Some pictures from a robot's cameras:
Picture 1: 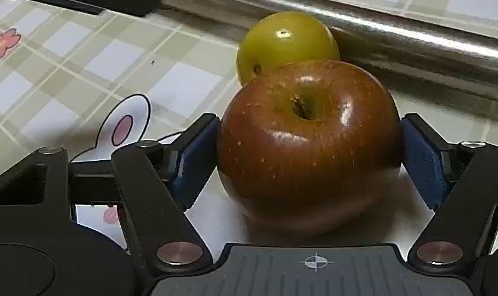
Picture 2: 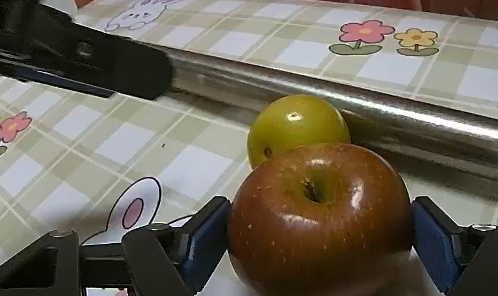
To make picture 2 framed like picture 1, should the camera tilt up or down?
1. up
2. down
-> 2
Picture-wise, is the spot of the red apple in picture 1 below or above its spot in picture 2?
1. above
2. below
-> 1
